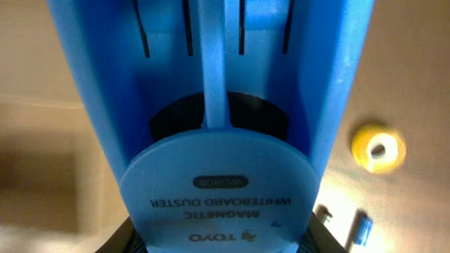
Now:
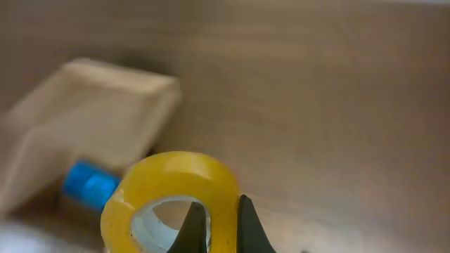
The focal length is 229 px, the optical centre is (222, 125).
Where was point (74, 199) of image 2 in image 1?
[30, 177]
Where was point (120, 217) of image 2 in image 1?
moved
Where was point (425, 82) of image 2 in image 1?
out of view
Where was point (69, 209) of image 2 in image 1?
[26, 189]
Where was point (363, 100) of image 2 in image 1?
[403, 9]
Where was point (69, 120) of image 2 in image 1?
out of view
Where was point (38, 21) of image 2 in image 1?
out of view
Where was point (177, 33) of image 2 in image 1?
out of view
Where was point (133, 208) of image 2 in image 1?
moved
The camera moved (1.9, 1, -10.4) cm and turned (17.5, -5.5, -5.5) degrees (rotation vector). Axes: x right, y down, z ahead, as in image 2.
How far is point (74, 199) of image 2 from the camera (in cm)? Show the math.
Same point in image 1: (30, 177)
Lens distortion: small
Corrected for the turn = (30, 177) rotated by (-17.5, 5.5, 5.5) degrees = (39, 232)
Disparity in x = 39 - 74 = -35 px
Pixels from centre = 39 - 222 = -183 px
Depth = (focal length * move right - pixels from centre * move ahead) / disparity = (229 * 1.9 - (-183) * (-10.4)) / (-35) = (435.1 - 1903.2) / (-35) = -1468.1 / (-35) = 41.9 cm
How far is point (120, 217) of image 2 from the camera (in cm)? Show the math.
Same point in image 1: it moved, so can't triangulate
Estimated depth ~ 8.6 cm
